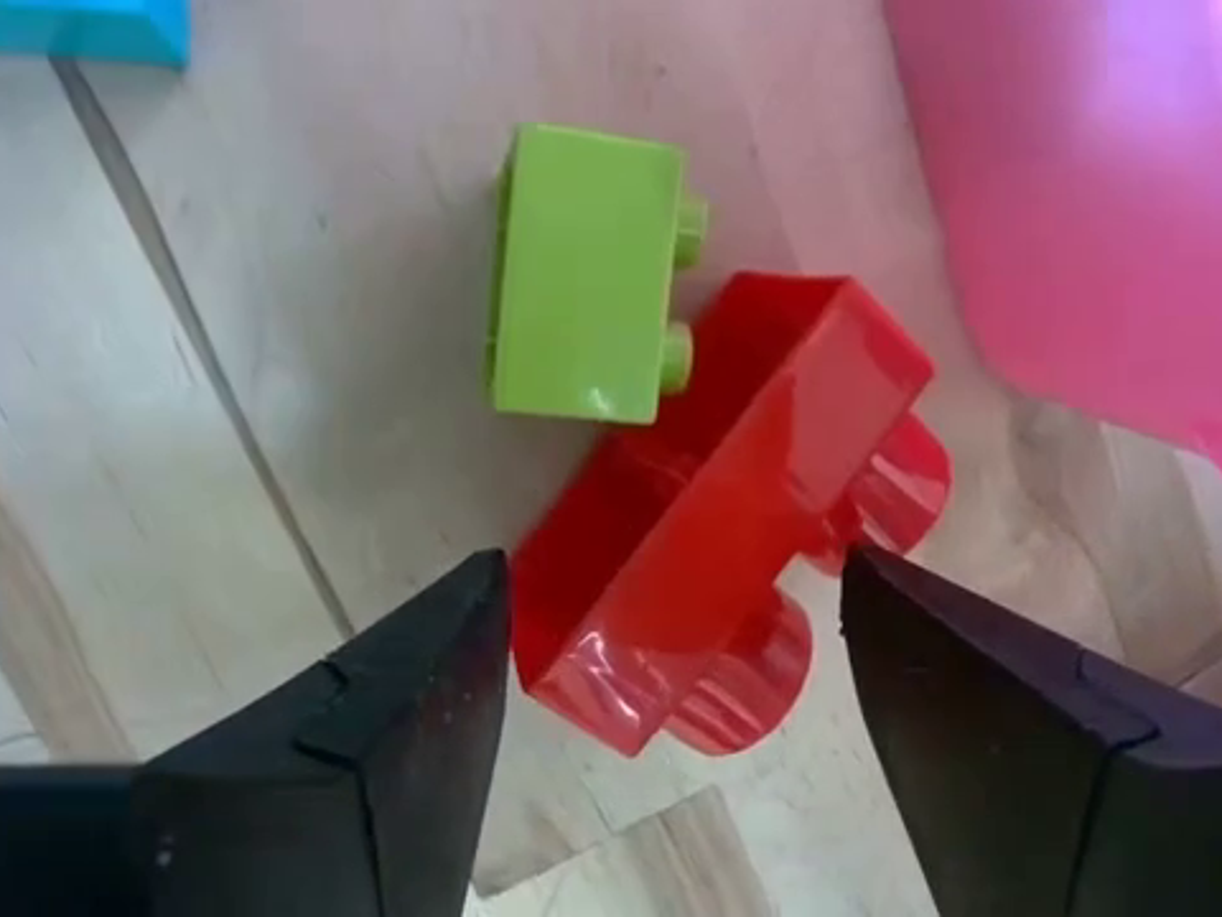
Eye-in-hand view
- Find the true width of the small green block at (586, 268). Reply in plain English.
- Around 2.0 cm, I'd say.
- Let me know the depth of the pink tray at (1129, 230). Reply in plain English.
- Around 9.4 cm.
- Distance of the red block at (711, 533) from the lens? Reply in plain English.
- Looks like 9.8 cm.
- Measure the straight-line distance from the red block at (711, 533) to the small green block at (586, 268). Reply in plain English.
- Close to 3.4 cm.
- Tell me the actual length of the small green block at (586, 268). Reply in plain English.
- Looks like 3.2 cm.
